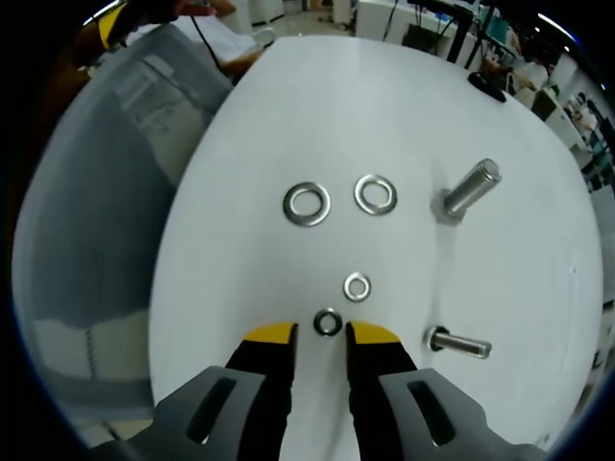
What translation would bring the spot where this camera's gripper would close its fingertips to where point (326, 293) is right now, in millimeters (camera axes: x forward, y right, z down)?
(7, 4, -22)

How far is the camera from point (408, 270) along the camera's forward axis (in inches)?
5.31

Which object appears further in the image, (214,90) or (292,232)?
(214,90)

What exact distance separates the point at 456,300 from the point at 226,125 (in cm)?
27.9

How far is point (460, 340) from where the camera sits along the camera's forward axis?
83mm

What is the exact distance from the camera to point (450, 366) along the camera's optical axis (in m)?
0.108

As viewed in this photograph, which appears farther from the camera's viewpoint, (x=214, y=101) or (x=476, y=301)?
(x=214, y=101)

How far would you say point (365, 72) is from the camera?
21.9 cm

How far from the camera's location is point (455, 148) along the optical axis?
0.171 metres

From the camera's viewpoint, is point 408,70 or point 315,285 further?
point 408,70

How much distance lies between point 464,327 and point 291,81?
330mm

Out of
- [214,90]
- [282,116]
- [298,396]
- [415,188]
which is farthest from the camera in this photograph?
[214,90]

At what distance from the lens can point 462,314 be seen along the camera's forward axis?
0.121m

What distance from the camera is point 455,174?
16.0cm

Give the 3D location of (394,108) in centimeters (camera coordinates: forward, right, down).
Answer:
(19.0, 9.3, -14.6)

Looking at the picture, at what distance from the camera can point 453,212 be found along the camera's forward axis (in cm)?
13.3

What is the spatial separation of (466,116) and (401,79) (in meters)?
0.110

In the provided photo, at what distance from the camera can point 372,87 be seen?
0.669 ft

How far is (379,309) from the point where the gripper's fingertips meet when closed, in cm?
4.1

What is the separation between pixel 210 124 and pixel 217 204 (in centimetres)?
11.7

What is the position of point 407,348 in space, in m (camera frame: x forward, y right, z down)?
(0.117, 0.066, 0.081)

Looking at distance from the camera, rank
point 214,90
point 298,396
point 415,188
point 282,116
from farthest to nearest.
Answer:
point 214,90
point 282,116
point 415,188
point 298,396

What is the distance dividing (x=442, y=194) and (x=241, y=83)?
29.2 centimetres

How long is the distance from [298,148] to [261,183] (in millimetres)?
47

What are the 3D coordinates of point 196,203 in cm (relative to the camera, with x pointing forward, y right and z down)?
(15.8, -10.5, -2.8)

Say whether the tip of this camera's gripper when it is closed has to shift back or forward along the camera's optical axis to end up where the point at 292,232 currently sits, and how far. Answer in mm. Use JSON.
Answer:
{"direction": "forward", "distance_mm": 21}

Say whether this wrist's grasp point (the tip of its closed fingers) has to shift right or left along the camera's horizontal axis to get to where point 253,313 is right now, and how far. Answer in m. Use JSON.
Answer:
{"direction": "left", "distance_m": 0.046}
